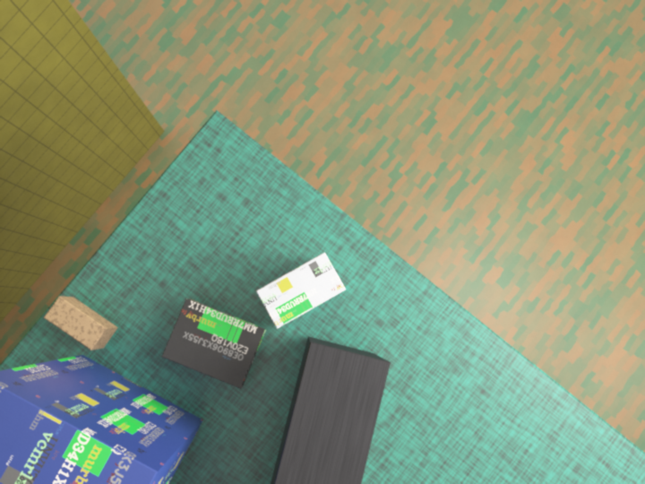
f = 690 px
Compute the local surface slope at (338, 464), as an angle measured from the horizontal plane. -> 0 degrees.
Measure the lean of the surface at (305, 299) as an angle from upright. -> 90 degrees.
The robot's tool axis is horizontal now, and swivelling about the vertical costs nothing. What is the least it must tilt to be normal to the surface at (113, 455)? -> 89 degrees.
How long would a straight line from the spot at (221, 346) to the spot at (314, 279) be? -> 12 cm.
